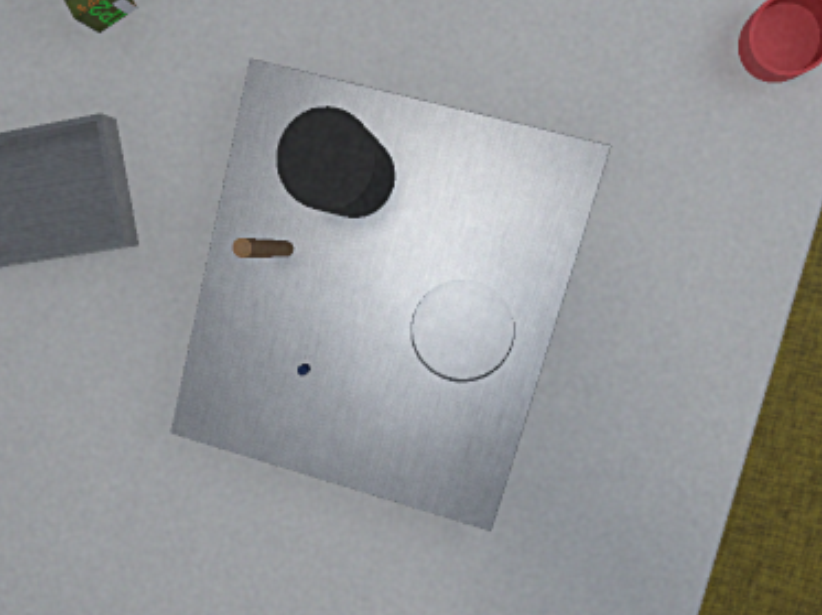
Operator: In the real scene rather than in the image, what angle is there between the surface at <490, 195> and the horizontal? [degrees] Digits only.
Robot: 0
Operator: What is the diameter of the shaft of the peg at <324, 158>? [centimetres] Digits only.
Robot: 4
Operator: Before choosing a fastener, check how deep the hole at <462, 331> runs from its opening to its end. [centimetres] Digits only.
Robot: 1
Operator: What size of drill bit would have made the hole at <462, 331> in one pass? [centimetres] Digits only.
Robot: 5
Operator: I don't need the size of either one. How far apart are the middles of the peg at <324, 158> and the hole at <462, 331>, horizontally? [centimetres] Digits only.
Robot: 9
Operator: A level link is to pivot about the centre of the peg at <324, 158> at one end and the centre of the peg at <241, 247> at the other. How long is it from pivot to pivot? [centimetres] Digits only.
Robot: 5
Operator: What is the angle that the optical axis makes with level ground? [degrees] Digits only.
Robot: 83
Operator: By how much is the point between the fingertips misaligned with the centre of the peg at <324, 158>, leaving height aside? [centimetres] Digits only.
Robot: 11
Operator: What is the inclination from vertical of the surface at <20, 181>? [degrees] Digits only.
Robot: 90
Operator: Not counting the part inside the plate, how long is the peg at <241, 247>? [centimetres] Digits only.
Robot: 7
